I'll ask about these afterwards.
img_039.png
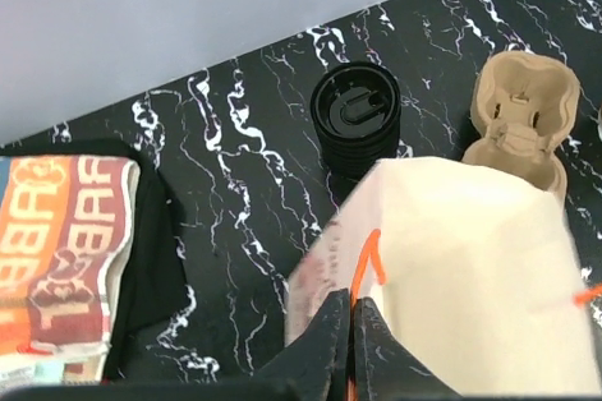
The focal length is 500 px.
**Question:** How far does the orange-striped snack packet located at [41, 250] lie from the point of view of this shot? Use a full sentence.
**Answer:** In this image, the depth of the orange-striped snack packet located at [41, 250] is roughly 49.3 centimetres.

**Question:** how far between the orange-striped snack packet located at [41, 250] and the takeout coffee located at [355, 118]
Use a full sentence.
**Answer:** The estimated distance from the takeout coffee located at [355, 118] to the orange-striped snack packet located at [41, 250] is 34.1 centimetres.

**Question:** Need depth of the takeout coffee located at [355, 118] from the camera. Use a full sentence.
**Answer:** The takeout coffee located at [355, 118] has a depth from the camera of 50.0 centimetres.

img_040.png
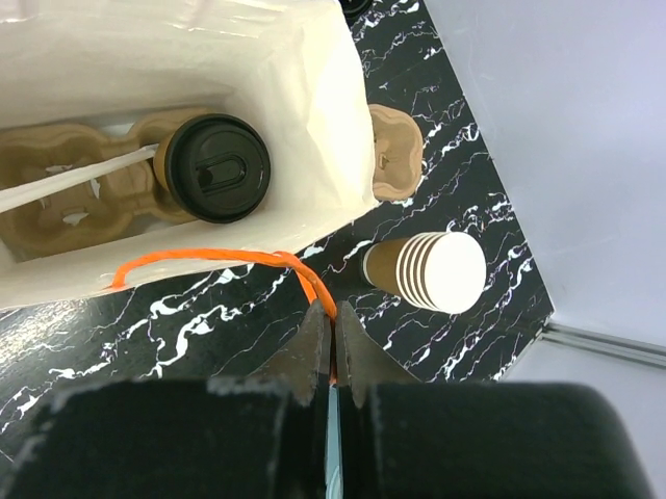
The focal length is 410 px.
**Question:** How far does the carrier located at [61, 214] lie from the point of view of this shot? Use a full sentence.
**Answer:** Looking through the camera, the carrier located at [61, 214] is about 34.9 centimetres away.

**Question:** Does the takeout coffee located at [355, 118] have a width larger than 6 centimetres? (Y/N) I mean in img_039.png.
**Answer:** Y.

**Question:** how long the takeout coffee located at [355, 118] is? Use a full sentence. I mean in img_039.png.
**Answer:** The longest visible dimension of the takeout coffee located at [355, 118] is 12.7 centimetres.

